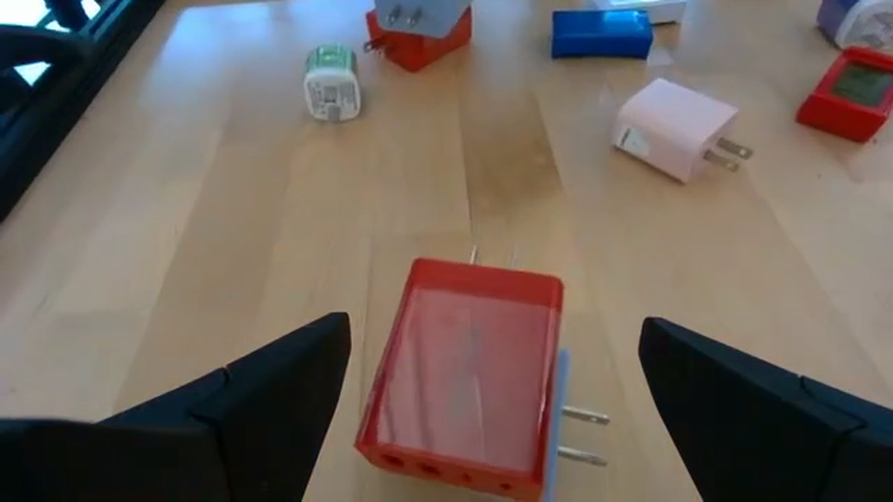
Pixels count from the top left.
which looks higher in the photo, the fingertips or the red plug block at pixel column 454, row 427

In the photo, the fingertips appear higher than the red plug block at pixel column 454, row 427.

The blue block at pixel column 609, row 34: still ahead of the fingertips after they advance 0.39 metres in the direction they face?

No

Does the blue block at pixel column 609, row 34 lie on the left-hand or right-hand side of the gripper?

Hmm, right.

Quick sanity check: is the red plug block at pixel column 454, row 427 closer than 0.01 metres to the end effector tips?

No

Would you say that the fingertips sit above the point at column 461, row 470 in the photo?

Yes.

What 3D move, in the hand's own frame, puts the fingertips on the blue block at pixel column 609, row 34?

Move 0.089 metres right, 0.090 metres up and 0.217 metres forward.

